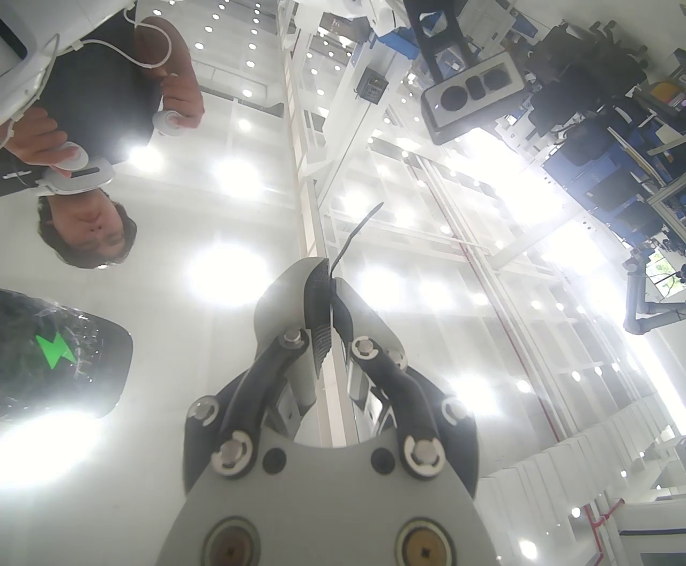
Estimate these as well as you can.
Tell me: pixel [116, 189] or pixel [73, 202], which is nearer the camera? Answer in a sentence.
Pixel [73, 202] is the nearer one.
Does the gap between the lens and pixel [244, 357] exceed 6 meters? Return a boolean.
false
Report the point-to-point distance between pixel [139, 345] and pixel [116, 189]. [m] Tell me briefly.
Roughly 2.25 meters.
Pixel [56, 265] vs pixel [79, 223]: is the first one nearer the camera? Return a boolean.
false
